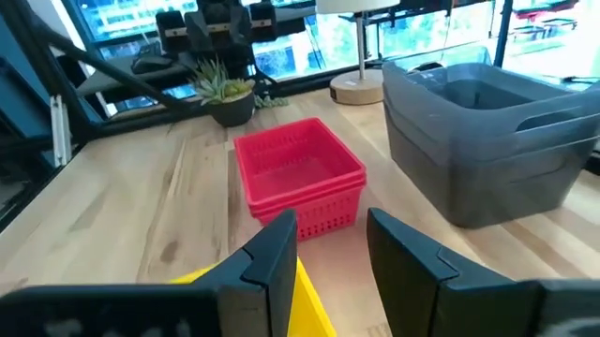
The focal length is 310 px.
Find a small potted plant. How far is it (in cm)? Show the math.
Pixel: (226, 94)
Edge pixels: (193, 78), (253, 112)
Apparent span = √((253 - 193)² + (112 - 78)²) = 69 px
Physical span ≈ 13.2 cm
Distance from the camera = focal length · physical span / apparent span = 310 · 13.2 / 69 = 59.3 cm
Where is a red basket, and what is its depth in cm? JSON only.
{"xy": [301, 168], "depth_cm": 41.7}
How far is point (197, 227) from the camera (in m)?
0.364
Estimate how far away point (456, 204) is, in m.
0.290
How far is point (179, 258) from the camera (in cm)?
32.3
